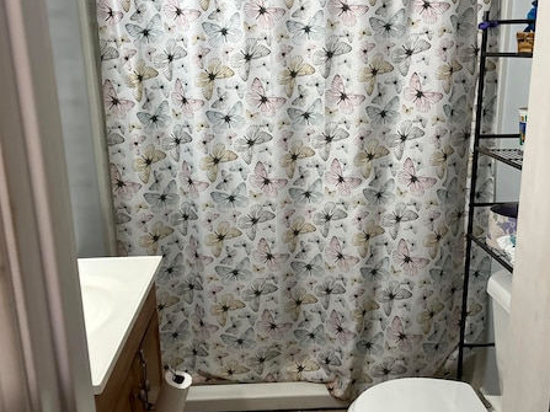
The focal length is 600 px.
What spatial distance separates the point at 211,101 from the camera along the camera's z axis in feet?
7.28

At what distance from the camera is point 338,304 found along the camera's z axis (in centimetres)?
240

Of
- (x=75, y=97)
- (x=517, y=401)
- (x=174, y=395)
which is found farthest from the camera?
(x=75, y=97)

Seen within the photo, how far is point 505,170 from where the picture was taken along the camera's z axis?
86.5 inches

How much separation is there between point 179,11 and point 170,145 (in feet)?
1.58

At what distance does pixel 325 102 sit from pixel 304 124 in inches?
4.5

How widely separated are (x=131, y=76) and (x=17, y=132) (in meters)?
1.82

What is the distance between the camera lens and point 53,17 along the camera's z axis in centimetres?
190

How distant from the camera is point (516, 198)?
2146 mm

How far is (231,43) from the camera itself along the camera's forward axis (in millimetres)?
2162

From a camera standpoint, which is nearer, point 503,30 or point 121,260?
point 121,260

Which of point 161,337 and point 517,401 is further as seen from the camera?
point 161,337

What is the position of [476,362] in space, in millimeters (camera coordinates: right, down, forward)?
(852, 659, 2509)

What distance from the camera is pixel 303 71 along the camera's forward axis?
2190 mm

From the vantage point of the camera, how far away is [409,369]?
2.45 m

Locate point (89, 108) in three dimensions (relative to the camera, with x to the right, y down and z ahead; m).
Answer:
(-0.68, -0.36, 2.23)

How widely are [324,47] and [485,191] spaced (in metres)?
0.83

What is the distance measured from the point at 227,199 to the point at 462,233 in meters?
0.93

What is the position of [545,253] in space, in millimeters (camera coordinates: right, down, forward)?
(477, 85, 1048)

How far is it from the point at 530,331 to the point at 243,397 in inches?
61.4

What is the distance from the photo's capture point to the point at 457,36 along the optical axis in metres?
2.15

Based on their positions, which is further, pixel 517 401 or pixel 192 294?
pixel 192 294

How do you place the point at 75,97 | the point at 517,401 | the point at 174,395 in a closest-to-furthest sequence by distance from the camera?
the point at 517,401
the point at 174,395
the point at 75,97
